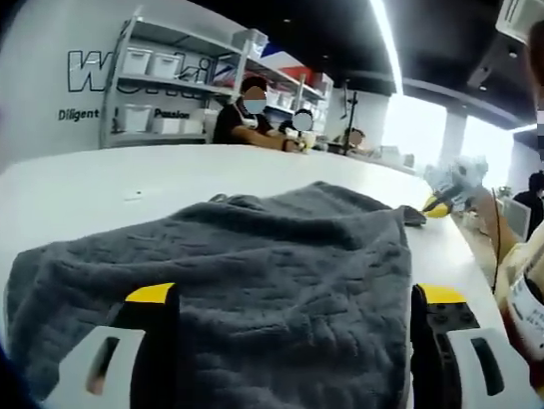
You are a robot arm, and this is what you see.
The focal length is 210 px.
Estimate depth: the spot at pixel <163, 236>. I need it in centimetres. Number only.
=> 21.6
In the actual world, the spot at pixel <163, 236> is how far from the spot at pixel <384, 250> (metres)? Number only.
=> 0.268
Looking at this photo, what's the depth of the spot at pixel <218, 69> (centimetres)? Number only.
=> 258.3
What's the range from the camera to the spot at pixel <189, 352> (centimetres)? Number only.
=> 10.5
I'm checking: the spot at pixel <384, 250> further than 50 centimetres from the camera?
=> No
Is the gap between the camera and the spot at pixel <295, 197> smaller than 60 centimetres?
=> Yes
